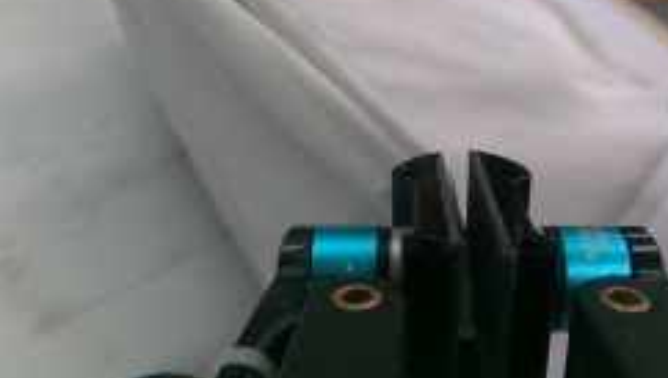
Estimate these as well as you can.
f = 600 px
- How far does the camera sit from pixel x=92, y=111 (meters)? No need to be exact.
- 0.20 meters
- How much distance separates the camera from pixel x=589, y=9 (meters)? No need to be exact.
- 0.44 meters
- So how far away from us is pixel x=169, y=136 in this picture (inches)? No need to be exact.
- 8 inches
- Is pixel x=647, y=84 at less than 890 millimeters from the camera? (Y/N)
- Y
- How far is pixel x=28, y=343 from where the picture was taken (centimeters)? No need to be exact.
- 15 centimeters
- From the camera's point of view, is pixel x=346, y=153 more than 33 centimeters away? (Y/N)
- N
